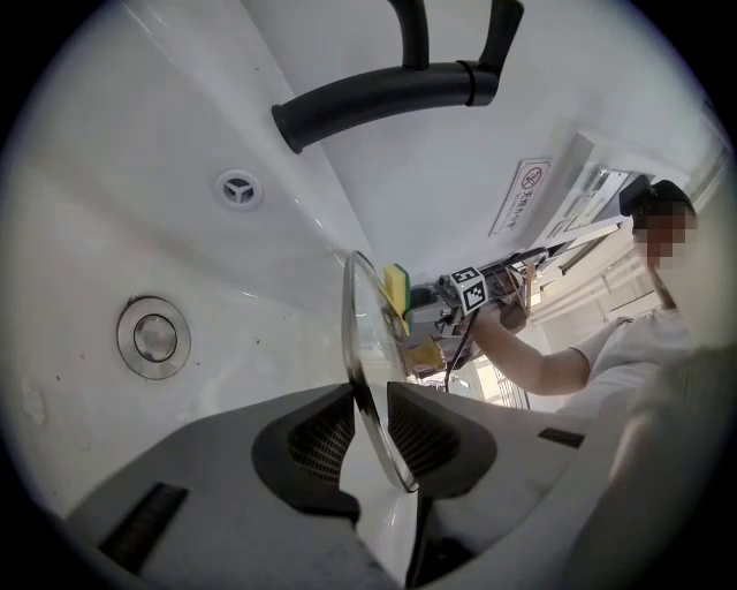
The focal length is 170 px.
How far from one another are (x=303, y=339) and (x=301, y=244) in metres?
0.149

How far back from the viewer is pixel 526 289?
0.634m

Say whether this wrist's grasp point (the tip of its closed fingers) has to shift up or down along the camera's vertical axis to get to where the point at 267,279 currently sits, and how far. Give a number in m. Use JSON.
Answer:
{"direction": "up", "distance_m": 0.072}

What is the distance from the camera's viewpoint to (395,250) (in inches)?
16.15

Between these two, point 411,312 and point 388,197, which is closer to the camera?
point 388,197

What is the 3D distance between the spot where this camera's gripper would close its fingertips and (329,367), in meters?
0.201

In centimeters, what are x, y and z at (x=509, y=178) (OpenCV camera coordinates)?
(30.3, -25.6, 26.9)

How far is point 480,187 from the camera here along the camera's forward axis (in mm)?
286

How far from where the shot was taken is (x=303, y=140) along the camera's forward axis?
103 mm

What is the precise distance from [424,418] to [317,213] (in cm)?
16.1

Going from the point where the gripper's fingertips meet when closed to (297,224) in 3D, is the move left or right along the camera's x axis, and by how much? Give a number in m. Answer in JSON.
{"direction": "left", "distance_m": 0.066}

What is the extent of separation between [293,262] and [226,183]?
0.314 ft

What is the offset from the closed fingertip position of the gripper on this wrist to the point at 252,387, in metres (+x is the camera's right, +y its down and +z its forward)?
(-0.125, 0.038, 0.034)

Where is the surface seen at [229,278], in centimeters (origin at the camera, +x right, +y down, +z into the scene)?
(-13.8, -1.8, 14.5)

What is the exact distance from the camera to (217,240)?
0.349ft

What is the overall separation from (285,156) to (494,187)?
1.330ft

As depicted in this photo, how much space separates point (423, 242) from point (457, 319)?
202 millimetres

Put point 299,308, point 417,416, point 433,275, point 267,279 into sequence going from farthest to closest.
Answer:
point 433,275 → point 299,308 → point 267,279 → point 417,416

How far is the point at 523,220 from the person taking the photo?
0.411 meters

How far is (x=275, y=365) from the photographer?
18.3 cm

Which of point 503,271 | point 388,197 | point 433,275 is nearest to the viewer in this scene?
point 388,197

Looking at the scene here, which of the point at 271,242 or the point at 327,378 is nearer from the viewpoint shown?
the point at 271,242

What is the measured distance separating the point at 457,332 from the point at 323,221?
374 millimetres

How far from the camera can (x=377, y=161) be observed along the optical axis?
211 mm

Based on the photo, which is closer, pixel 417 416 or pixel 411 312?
pixel 417 416

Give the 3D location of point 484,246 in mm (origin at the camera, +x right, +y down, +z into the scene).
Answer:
(376, -165, 493)

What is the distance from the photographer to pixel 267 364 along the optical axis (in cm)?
17.2
